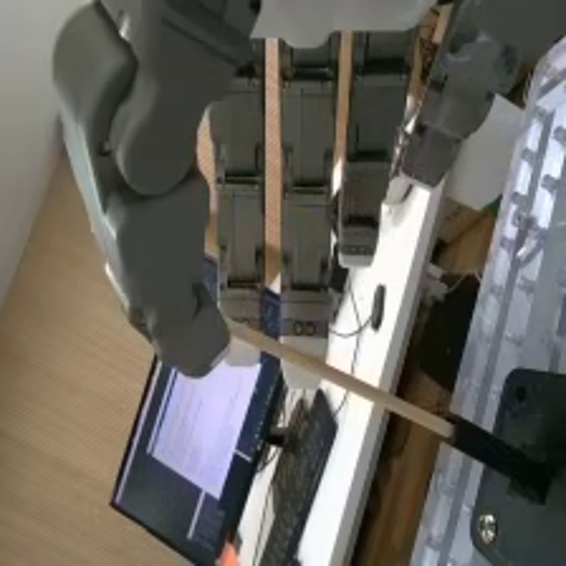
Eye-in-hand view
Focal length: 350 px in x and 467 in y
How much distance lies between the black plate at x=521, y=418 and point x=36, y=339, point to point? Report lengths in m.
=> About 2.94 m.
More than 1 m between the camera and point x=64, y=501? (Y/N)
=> Y
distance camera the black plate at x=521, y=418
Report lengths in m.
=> About 0.16 m from the camera.
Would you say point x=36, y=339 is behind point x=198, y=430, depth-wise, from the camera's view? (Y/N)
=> Y
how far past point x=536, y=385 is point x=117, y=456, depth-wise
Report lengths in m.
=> Around 2.24 m deeper.
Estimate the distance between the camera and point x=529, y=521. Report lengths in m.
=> About 0.15 m.
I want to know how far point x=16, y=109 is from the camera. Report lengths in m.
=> It's about 2.04 m away.
